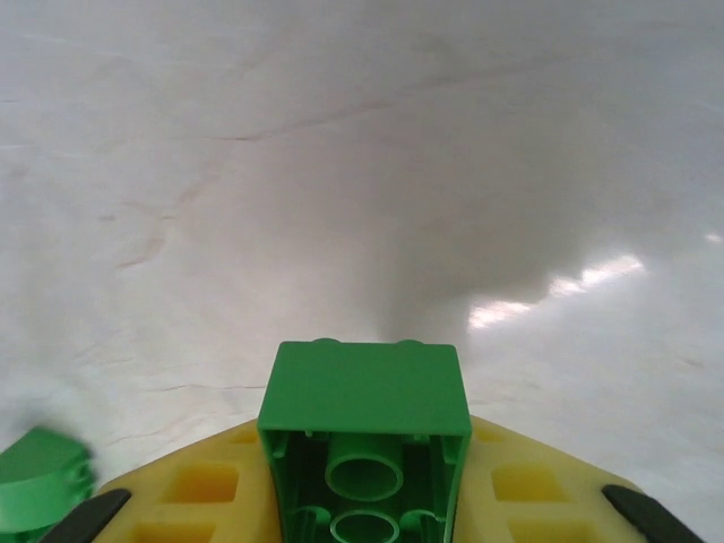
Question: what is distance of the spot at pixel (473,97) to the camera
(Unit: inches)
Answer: 4 in

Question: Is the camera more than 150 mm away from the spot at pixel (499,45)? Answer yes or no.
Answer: No

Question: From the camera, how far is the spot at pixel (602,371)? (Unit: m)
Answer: 0.12 m

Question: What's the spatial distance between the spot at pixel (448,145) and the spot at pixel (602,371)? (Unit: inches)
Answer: 3 in

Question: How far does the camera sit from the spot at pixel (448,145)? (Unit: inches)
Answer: 4 in

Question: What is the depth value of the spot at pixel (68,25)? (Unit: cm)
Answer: 12 cm

